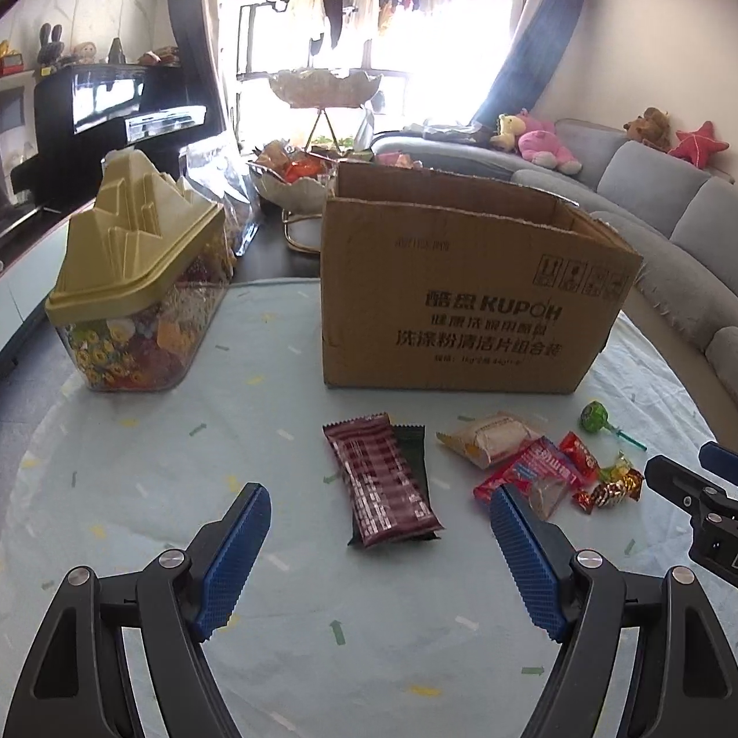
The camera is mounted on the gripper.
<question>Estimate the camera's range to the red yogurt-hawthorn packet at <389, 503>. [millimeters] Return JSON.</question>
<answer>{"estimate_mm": 197}</answer>
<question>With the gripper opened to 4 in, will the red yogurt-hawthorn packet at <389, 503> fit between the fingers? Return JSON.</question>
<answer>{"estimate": true}</answer>
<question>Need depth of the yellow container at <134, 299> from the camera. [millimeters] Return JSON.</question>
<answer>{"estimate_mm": 198}</answer>
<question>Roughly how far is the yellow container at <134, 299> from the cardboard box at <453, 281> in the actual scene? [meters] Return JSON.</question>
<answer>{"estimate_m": 0.217}</answer>
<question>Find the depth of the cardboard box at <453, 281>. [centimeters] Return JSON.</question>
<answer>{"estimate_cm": 21.3}</answer>
